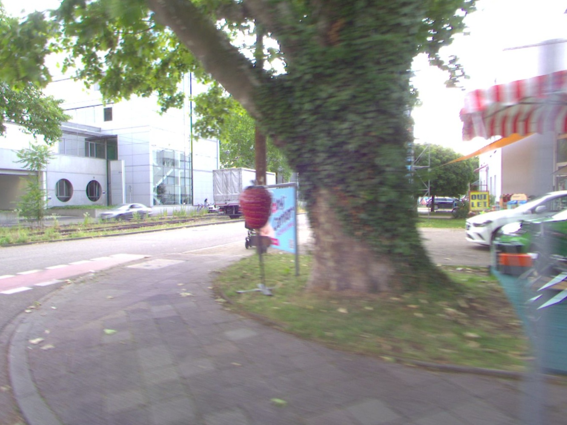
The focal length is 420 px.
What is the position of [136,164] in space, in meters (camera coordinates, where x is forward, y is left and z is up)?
(46.50, 16.82, 5.25)

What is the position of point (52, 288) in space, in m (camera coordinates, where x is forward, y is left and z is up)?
(7.19, 4.12, -1.30)

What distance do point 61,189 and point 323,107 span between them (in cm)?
4894

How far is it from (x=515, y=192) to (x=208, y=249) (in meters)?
17.6

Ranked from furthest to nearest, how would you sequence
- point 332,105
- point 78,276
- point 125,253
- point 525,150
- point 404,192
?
point 525,150
point 125,253
point 78,276
point 404,192
point 332,105

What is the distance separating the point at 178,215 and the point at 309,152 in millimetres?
32641

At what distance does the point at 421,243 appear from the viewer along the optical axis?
5.07 m

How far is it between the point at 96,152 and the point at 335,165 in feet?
160

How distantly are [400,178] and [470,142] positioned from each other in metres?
3.21

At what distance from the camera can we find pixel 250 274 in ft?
24.9

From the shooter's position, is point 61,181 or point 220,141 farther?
point 61,181

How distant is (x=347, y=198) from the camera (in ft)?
16.0

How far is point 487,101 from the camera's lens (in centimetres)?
398

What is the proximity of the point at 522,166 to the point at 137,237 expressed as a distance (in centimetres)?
1952

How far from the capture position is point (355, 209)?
4.89 metres

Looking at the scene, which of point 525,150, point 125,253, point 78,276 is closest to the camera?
point 78,276

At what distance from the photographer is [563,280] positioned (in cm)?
566

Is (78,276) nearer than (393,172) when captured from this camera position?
No

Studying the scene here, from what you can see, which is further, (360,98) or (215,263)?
(215,263)

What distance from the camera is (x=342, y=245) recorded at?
16.6ft

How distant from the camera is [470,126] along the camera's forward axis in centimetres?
703

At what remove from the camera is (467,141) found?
285 inches

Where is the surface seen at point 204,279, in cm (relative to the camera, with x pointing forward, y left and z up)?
(738, 141, -114)
